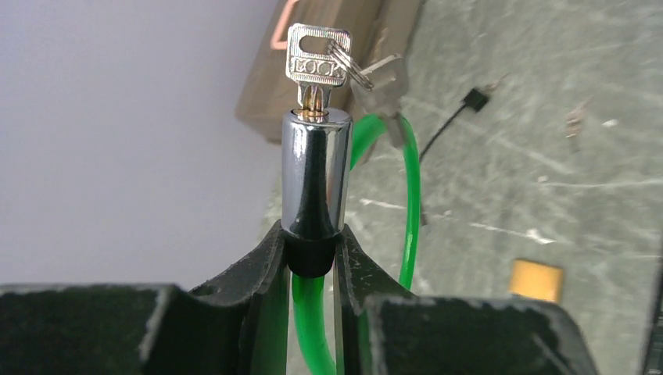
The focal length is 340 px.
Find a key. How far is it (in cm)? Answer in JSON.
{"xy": [313, 70], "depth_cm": 10.2}
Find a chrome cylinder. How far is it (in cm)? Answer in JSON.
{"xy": [316, 142], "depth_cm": 10.3}
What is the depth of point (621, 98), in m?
0.445
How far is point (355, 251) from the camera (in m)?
0.105
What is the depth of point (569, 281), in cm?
42.4
